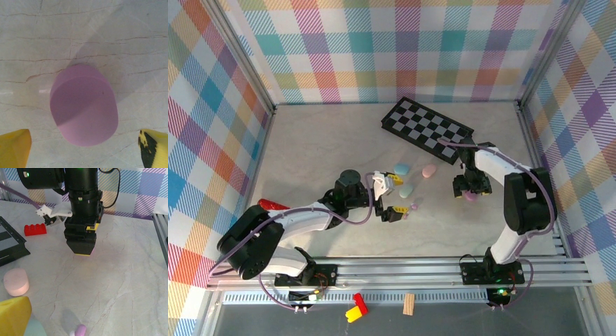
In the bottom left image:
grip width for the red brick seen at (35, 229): 3 centimetres
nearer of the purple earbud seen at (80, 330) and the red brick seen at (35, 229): The purple earbud
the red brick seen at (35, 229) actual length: 7 centimetres
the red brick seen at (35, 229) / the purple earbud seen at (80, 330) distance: 33 centimetres
